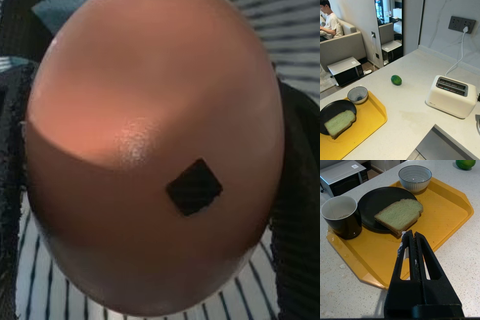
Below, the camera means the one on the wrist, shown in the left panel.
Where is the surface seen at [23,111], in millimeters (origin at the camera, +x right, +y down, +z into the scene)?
(-25, -9, 113)

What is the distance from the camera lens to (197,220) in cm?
10.1

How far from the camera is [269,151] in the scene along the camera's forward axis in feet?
0.345

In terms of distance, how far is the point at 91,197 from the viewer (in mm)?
99

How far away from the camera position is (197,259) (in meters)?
0.105

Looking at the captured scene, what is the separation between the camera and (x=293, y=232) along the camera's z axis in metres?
0.104

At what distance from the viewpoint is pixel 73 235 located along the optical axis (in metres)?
0.104

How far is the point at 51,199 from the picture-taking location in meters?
0.104

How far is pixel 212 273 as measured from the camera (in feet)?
0.355

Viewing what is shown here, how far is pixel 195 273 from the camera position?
0.107 metres

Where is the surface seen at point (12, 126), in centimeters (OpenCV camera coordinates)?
(-2.6, -0.6, 10.9)
